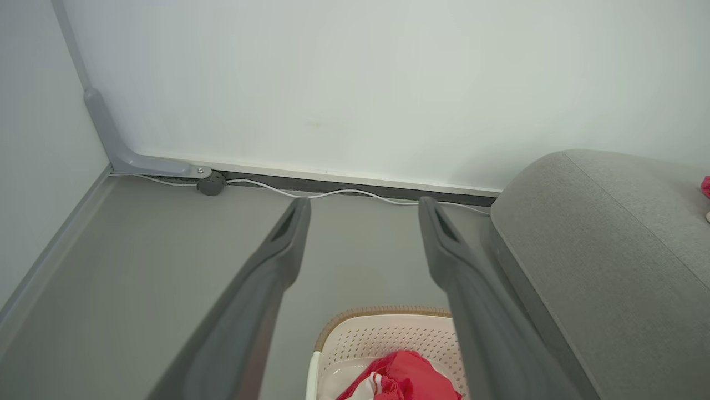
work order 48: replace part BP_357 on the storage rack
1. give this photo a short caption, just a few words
gripper above a basket of cloth
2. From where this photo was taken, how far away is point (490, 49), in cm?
The camera is separated from point (490, 49) by 54 centimeters.
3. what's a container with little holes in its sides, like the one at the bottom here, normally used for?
it's normally used for holding laundry or other household bits.
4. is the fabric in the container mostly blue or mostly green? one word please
red
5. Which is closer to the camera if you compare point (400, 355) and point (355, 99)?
Of point (355, 99) and point (400, 355), the one nearer the lens is point (400, 355).
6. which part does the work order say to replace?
it says to replace part BP_357.
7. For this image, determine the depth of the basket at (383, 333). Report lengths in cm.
Looking through the camera, the basket at (383, 333) is about 42 centimeters away.
